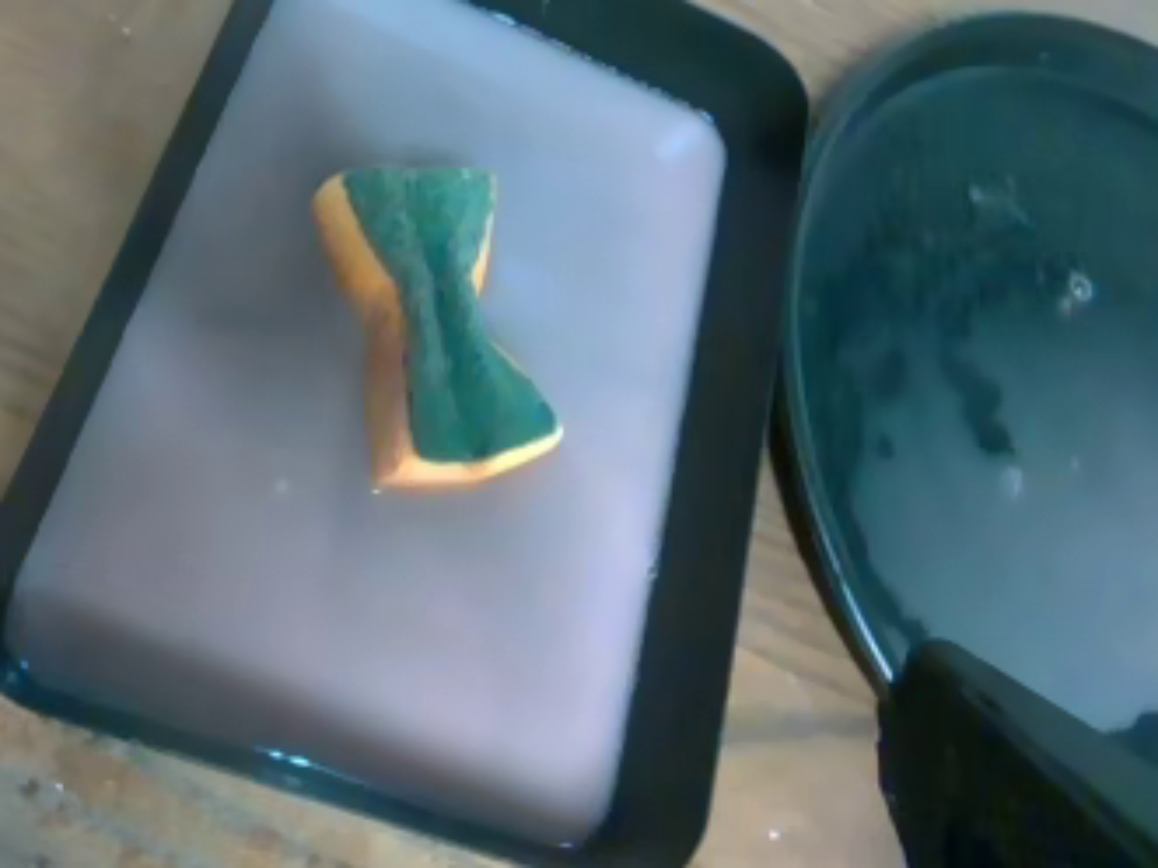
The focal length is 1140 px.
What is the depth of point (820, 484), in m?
0.356
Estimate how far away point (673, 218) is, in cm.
38.8
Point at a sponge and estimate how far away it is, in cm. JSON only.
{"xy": [463, 421], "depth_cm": 30.6}
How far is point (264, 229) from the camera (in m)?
0.335
